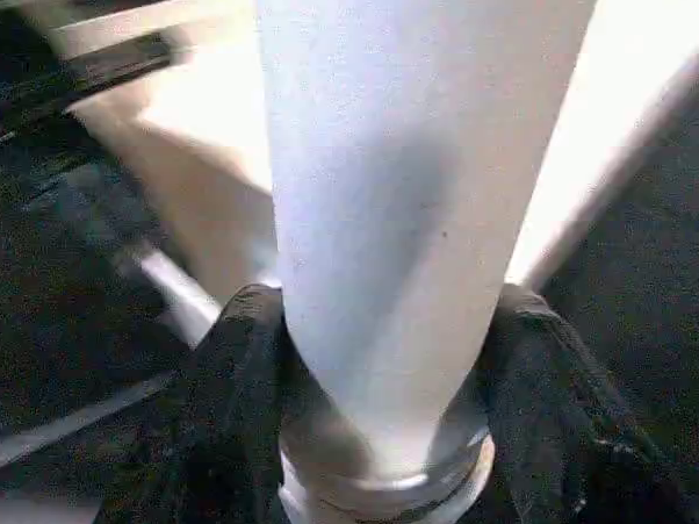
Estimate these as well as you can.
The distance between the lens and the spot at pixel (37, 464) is 148 millimeters.
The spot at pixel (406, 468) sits 90 millimeters from the camera.
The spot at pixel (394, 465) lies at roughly 90 millimeters from the camera.
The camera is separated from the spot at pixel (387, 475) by 91 millimeters.
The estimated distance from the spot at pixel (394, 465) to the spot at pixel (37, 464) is 128 millimeters.
